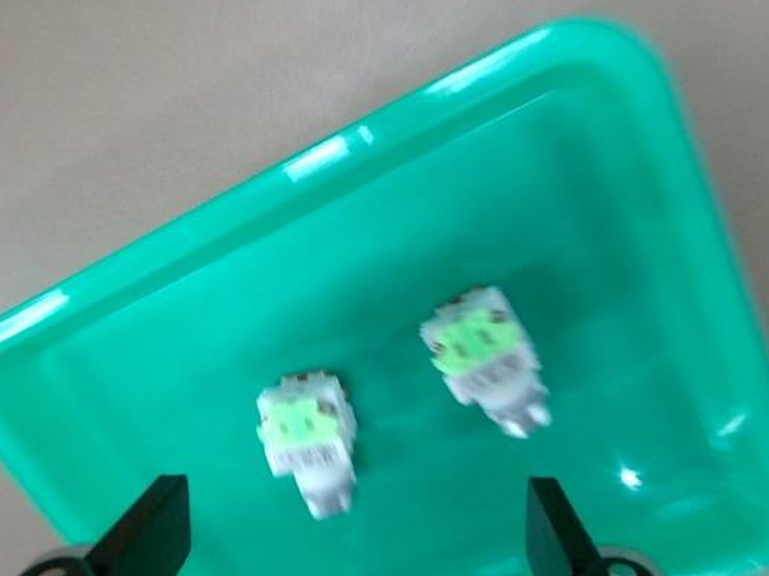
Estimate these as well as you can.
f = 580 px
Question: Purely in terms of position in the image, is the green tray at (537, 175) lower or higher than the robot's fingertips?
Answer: Higher

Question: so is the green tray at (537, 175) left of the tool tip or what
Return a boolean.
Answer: False

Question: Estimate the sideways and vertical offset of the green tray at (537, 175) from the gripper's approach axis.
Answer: Right: 7 centimeters, then up: 10 centimeters

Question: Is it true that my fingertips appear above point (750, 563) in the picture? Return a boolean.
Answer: True

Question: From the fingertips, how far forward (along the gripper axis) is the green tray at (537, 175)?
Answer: 8 centimeters

